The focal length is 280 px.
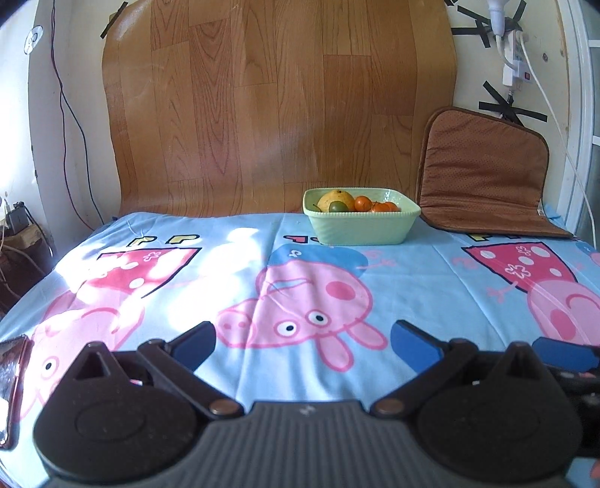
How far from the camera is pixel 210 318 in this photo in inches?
10.38

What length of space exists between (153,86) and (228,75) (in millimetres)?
175

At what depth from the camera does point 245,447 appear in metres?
0.046

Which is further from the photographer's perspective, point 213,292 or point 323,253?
point 323,253

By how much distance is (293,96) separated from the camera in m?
0.468

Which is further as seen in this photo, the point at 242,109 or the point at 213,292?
the point at 242,109

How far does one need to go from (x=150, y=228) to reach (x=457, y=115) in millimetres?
665

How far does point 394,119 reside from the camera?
19.25 inches

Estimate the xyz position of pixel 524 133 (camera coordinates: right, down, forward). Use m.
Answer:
(0.510, -0.293, 0.458)

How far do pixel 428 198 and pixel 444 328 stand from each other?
390 mm

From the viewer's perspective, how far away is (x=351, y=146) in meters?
0.526

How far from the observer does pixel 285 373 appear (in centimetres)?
20.6

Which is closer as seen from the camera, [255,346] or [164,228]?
[255,346]

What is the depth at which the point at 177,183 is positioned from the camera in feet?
1.867

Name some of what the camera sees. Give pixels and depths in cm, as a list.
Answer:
- wood-grain sheet (262, 112): 48.8 cm
- cloth (232, 270): 34.5 cm

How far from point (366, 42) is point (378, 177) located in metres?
0.285

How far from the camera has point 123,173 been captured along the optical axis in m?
0.552

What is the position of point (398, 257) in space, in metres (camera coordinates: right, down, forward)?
(0.122, -0.001, 0.362)
